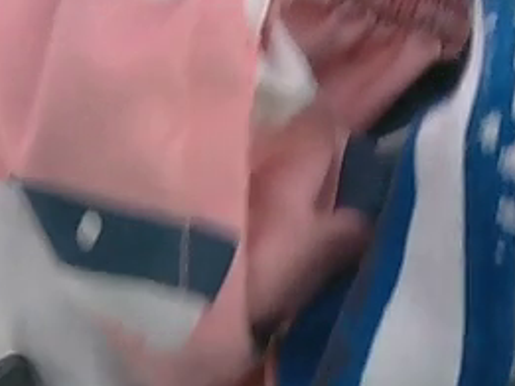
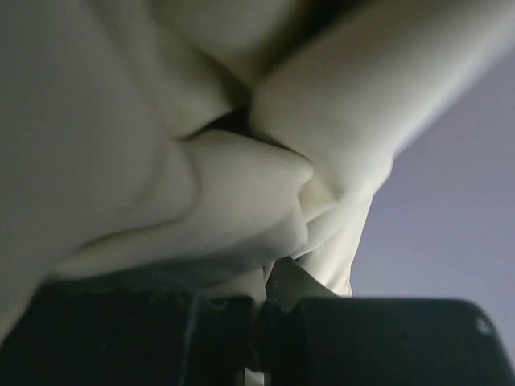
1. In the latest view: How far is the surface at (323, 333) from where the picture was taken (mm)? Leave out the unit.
31
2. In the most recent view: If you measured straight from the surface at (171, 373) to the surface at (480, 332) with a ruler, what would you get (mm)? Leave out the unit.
31
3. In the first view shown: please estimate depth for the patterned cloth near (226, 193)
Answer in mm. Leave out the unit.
119
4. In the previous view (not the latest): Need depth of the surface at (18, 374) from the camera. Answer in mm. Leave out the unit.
137
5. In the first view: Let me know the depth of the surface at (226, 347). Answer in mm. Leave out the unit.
128
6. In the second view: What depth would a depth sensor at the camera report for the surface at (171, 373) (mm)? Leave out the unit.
31
